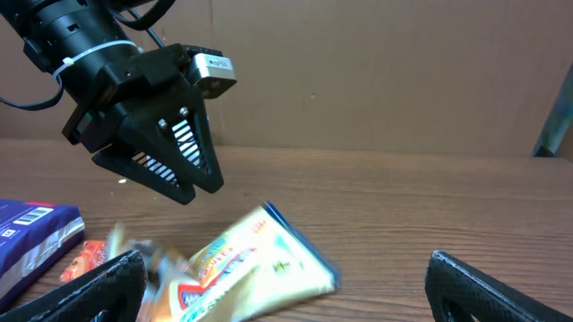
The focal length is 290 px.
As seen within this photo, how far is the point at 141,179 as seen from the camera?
224mm

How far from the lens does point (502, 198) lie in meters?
0.467

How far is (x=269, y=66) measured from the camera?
22.54 inches

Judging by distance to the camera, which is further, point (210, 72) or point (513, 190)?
point (513, 190)

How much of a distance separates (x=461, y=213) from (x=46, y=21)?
50.9 cm

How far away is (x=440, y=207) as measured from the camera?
44.1cm

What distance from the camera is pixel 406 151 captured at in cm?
63.0

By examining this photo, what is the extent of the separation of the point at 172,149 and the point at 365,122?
1.592 ft

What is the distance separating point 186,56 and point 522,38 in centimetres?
60.6

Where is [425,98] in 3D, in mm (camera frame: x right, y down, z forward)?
(284, -122, 579)

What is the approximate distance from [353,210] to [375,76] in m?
0.285

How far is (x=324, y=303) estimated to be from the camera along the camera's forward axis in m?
0.289

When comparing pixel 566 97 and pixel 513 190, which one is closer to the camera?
pixel 513 190

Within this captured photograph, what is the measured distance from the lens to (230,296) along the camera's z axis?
0.810 ft

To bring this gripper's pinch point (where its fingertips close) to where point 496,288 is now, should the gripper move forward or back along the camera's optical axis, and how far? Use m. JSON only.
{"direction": "back", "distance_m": 0.028}

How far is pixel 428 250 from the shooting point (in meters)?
0.357

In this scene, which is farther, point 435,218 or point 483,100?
point 483,100

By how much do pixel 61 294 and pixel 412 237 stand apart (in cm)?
39.0

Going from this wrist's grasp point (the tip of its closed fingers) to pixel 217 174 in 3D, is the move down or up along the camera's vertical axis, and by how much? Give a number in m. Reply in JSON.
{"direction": "up", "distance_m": 0.023}

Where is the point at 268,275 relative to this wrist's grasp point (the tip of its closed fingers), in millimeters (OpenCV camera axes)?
(-15, 75, 178)

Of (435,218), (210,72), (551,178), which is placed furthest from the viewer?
(551,178)

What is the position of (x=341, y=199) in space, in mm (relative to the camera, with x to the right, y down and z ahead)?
(91, 63, 458)

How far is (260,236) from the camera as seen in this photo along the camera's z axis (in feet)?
1.067

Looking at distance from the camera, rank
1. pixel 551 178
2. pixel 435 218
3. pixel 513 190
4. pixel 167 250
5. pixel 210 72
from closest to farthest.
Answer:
pixel 210 72 < pixel 167 250 < pixel 435 218 < pixel 513 190 < pixel 551 178

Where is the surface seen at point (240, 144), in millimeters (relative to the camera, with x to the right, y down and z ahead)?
(-97, -34, 648)

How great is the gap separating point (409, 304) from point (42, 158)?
2.259ft

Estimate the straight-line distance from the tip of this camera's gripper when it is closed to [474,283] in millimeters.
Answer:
53
